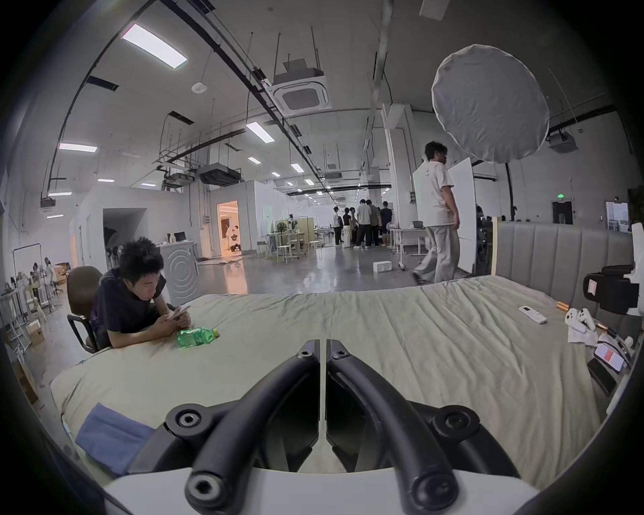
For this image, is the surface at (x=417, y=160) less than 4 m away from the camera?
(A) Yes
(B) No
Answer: B
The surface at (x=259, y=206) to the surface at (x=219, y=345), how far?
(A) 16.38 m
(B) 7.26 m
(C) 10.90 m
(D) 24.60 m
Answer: B
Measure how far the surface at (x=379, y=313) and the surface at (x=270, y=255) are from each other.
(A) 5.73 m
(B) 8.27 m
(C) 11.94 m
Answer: A
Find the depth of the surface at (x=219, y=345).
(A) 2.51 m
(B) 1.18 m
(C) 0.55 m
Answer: C
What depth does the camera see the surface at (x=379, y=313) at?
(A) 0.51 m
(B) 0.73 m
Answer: B
